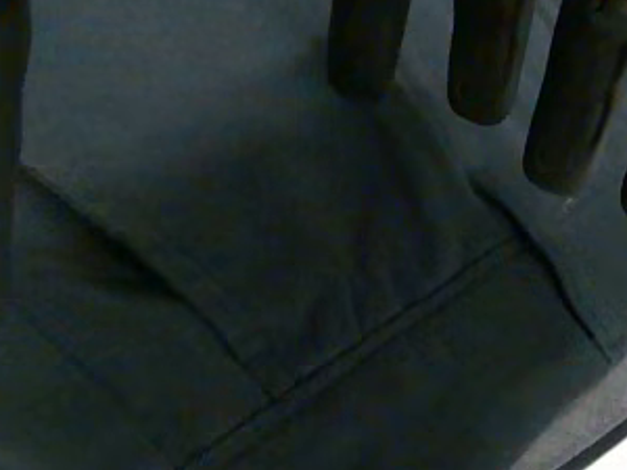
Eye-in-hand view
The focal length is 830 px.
The 3D distance between pixel 611,247 and pixel 519,209 comes to 30 millimeters.
From pixel 191,1 to pixel 513,201 it is 95 millimeters.
Straight-line distance, pixel 149,34 to pixel 314,9: 45 millimeters.
From the look of it, pixel 149,34 is 204 millimeters from the camera.
The distance between the lens and pixel 138,145 is 186 millimeters.
Seen from the camera, pixel 513,201 lies at a depth of 212 millimeters.
From the look of it, pixel 611,247 is 219 millimeters from the camera.
